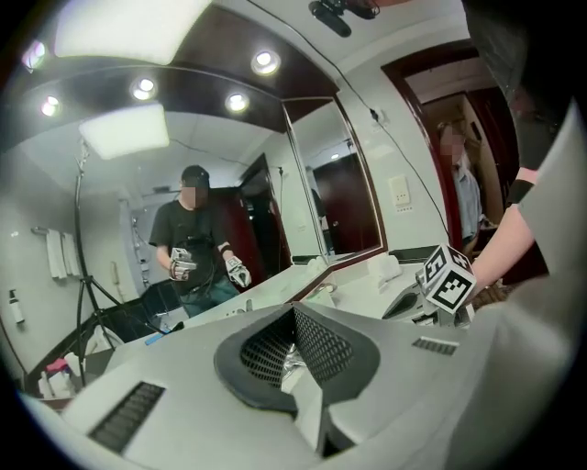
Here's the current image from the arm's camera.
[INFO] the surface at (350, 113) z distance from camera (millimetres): 666
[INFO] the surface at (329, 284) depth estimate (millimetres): 613
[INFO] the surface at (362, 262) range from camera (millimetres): 712
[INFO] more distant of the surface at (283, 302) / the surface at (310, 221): surface at (310, 221)
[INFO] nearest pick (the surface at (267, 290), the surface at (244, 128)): surface at (267, 290)
